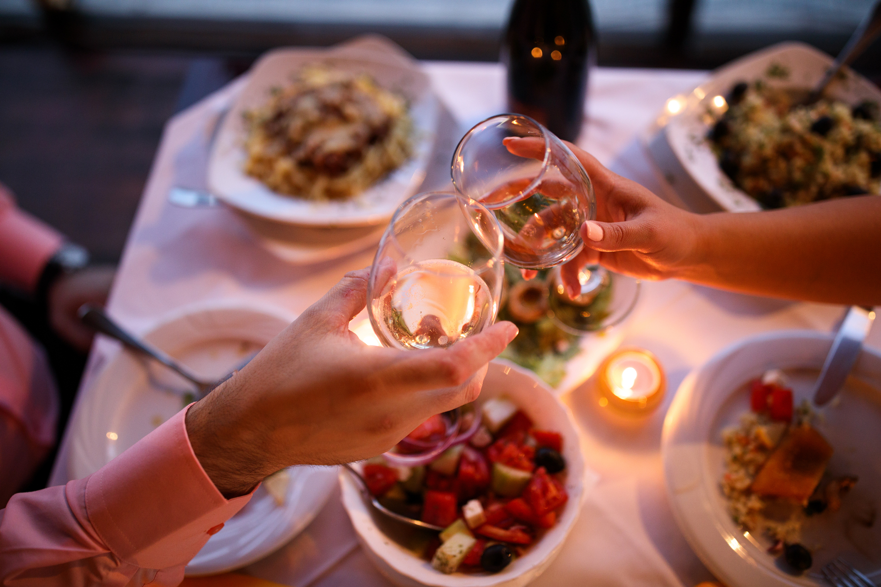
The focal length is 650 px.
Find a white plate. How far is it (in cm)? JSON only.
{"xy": [151, 405], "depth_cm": 60.6}
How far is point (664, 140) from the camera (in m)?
0.706
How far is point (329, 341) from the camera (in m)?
0.397
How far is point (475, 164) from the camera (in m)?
0.478
